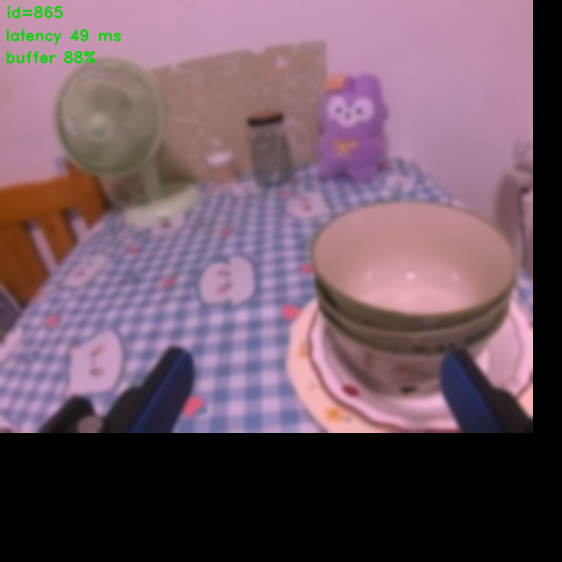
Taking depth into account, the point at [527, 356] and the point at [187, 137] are 741 millimetres apart.
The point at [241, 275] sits 441 millimetres from the camera.
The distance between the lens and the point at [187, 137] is 769 millimetres.
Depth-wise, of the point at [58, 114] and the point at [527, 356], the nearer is the point at [527, 356].
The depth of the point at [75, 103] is 513 millimetres.
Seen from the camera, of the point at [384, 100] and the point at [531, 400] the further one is the point at [384, 100].
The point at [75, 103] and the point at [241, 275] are 404 millimetres apart.
